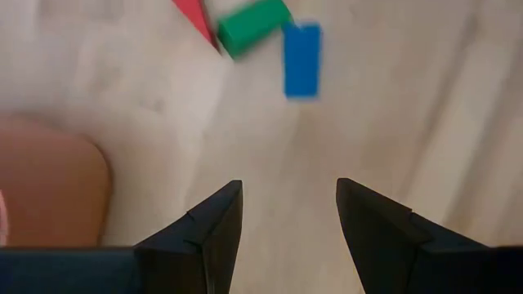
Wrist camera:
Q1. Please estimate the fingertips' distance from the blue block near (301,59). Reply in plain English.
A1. Around 15.0 cm to the blue block near (301,59).

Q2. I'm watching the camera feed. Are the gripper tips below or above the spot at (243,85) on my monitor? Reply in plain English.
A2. The gripper tips appear below the spot at (243,85) in the photo.

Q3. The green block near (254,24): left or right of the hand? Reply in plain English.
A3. Left, judging by the image.

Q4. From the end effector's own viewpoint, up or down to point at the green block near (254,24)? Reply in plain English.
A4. Shift up.

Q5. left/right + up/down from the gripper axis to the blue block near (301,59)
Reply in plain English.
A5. Go 2.2 cm to the right and 5.1 cm up.

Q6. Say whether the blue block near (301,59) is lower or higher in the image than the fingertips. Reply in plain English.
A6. The blue block near (301,59) is higher in the image.

